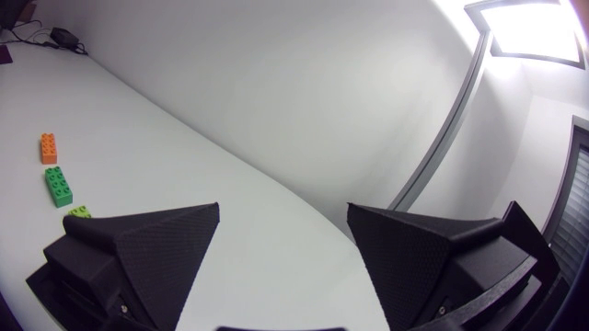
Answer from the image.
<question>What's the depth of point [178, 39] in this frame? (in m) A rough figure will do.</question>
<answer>roughly 0.64 m</answer>
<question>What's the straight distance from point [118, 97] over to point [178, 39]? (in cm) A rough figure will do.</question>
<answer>roughly 32 cm</answer>
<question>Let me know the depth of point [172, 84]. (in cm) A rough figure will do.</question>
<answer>roughly 69 cm</answer>
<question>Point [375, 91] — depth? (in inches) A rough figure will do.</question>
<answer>roughly 30 in</answer>
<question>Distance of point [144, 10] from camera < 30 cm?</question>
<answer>no</answer>
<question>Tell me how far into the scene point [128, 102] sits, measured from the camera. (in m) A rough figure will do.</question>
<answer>roughly 0.55 m</answer>
